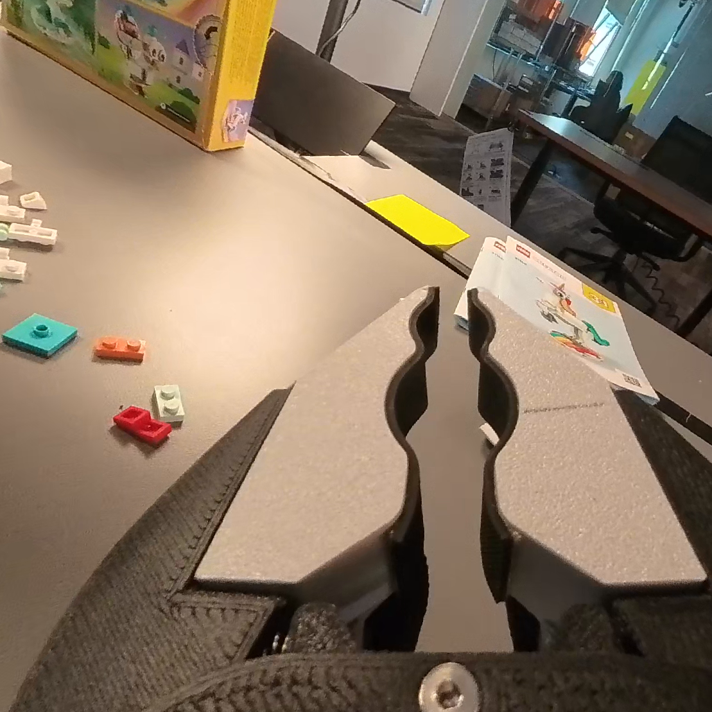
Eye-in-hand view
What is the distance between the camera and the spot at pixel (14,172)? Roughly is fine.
Roughly 30 centimetres

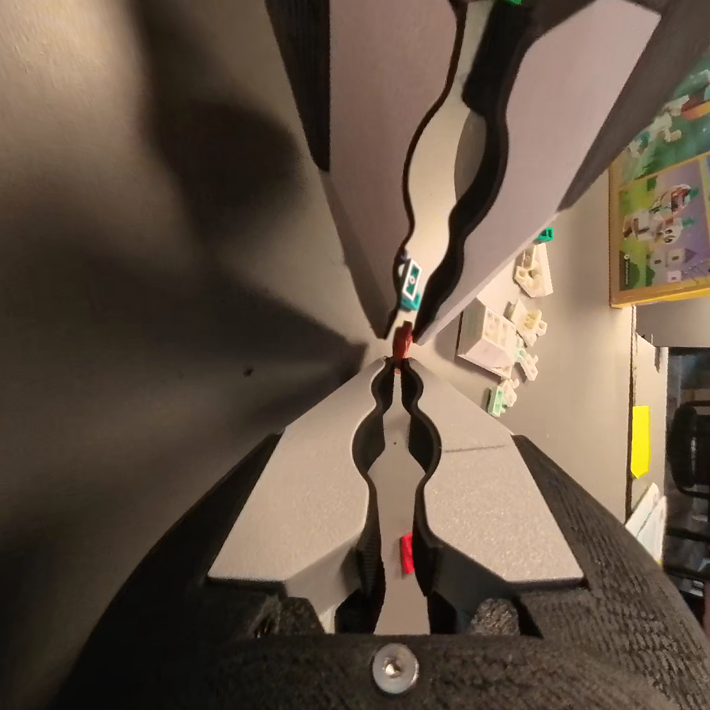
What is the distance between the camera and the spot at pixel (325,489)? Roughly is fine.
Roughly 8 centimetres

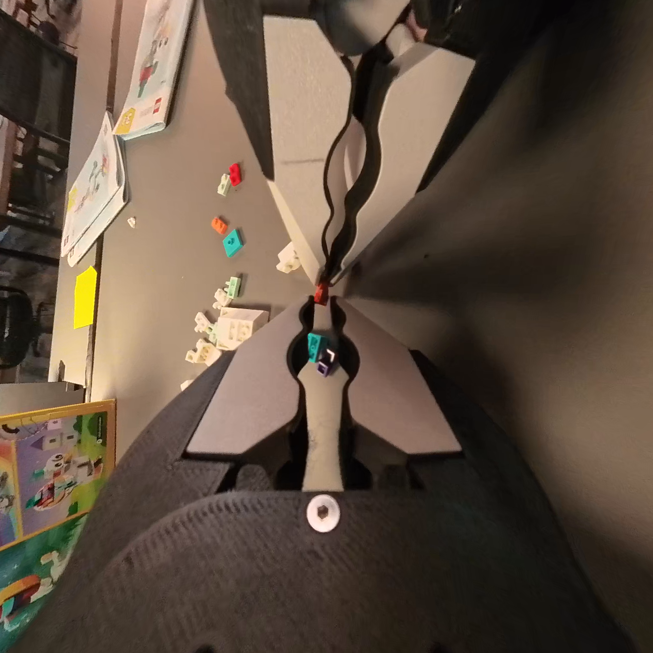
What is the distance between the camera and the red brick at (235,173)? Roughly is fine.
Roughly 22 centimetres

